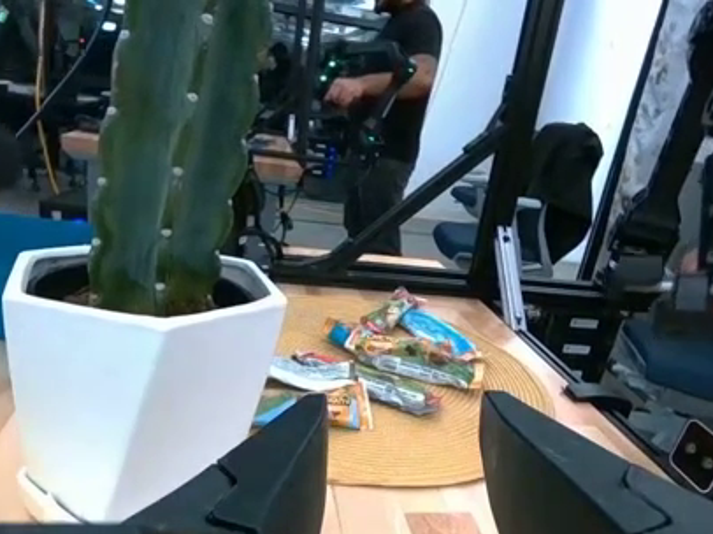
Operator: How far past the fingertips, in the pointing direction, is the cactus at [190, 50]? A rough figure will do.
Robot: 17 cm.
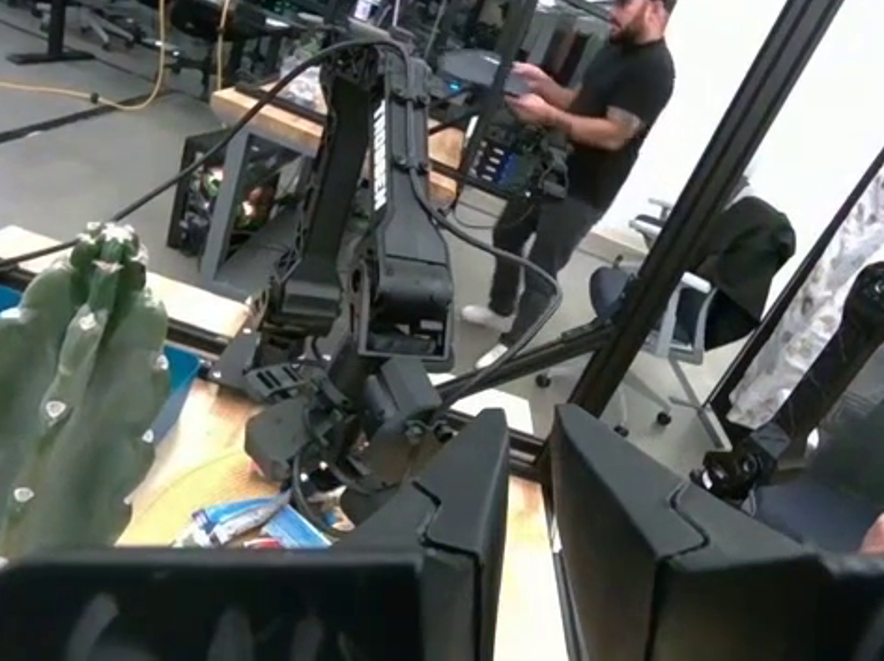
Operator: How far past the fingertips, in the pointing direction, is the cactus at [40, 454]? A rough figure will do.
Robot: 7 cm.
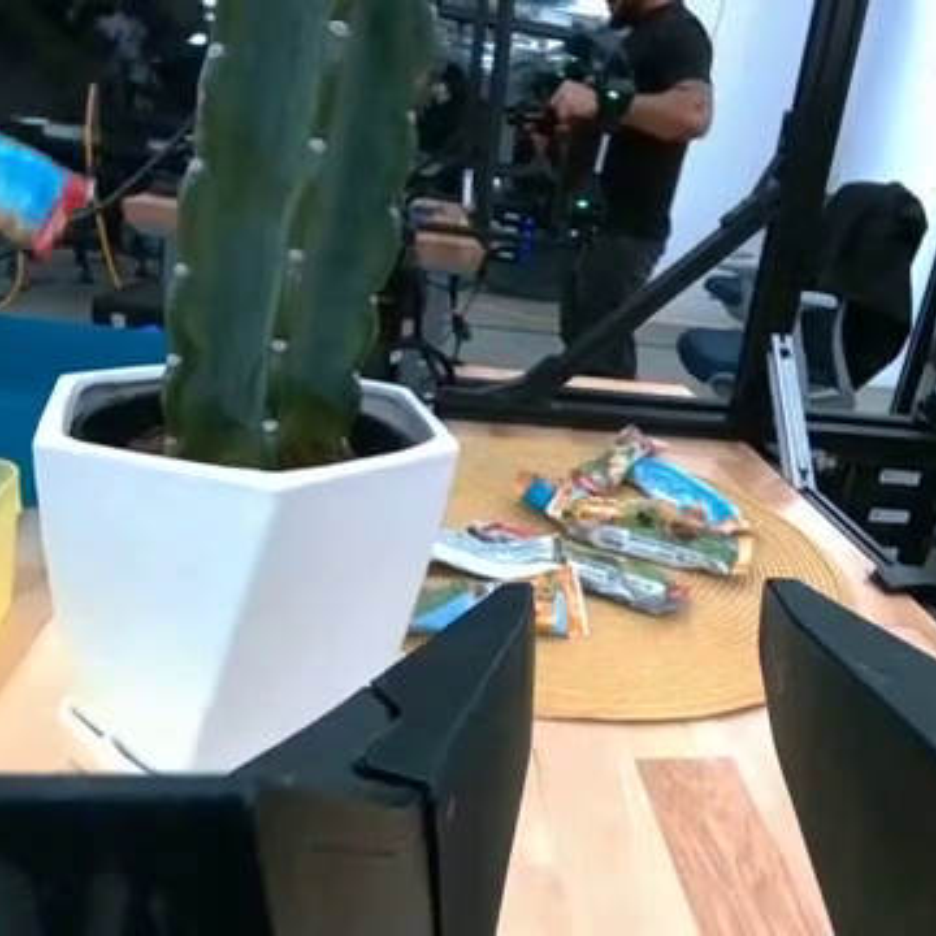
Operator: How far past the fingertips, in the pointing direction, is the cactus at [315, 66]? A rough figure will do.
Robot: 17 cm.
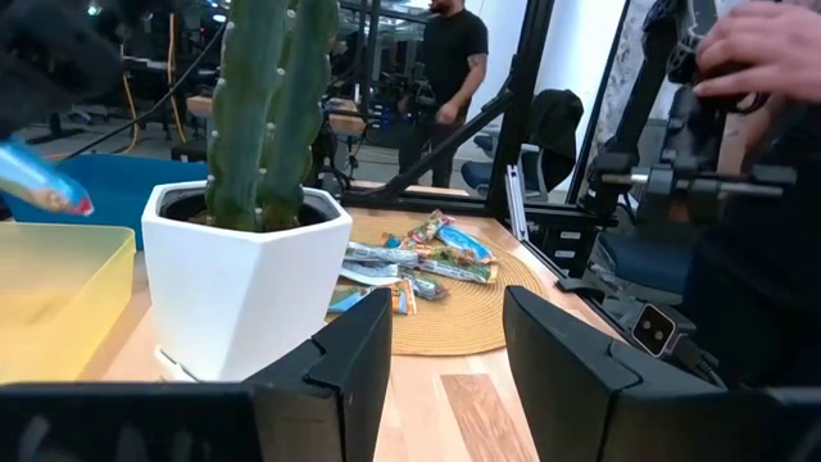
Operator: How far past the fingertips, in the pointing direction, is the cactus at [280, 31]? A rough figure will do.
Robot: 17 cm.
